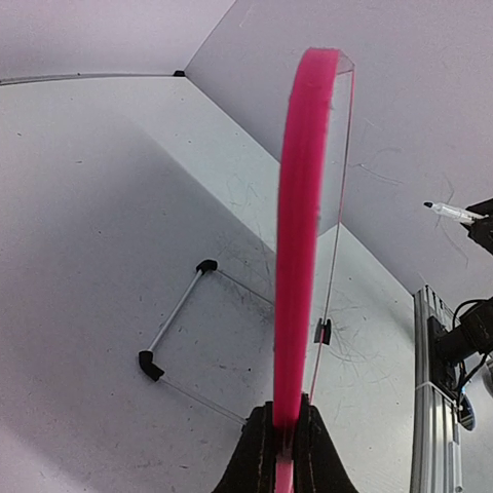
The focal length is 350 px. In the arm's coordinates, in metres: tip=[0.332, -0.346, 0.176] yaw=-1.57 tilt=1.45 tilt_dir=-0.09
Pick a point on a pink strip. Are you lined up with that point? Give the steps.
Pink strip: at (304, 141)
Where the gripper would land if it went straight down: (125, 490)
Gap right in the picture ≈ -0.046 m, ignoring height (the point only appears right of the landing spot because of the viewpoint)
Gap up in the picture ≈ 0.006 m
Picture right, in the arm's axes = (cos(yaw), sin(yaw)) = (cos(-1.57), sin(-1.57)) = (0.001, -1.000)
Picture up, in the arm's axes = (-sin(yaw), cos(yaw)) = (1.000, 0.001)
Move = gap right × picture right + gap up × picture up = -0.046 × (0.001, -1.000) + 0.006 × (1.000, 0.001) = (0.006, 0.046) m
Target = tip + move = (0.332, -0.346) + (0.006, 0.046) = (0.338, -0.300) m
Distance to move = √(0.006² + 0.046²) = 0.046 m
Lined up (within 0.02 m)? 0.046 ≥ 0.02, so no
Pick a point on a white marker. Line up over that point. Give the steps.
White marker: at (464, 216)
Where the gripper would land if it went straight down: (125, 490)
Gap right in the picture ≈ 0.120 m
Gap up in the picture ≈ 0.161 m
Picture right, in the arm's axes = (cos(yaw), sin(yaw)) = (cos(-1.57), sin(-1.57)) = (0.001, -1.000)
Picture up, in the arm's axes = (-sin(yaw), cos(yaw)) = (1.000, 0.001)
Move = gap right × picture right + gap up × picture up = 0.120 × (0.001, -1.000) + 0.161 × (1.000, 0.001) = (0.161, -0.120) m
Target = tip + move = (0.332, -0.346) + (0.161, -0.120) = (0.493, -0.466) m
Distance to move = √(0.161² + (-0.120)²) = 0.201 m
Lined up to begin with (within 0.02 m)? 0.201 ≥ 0.02, so no
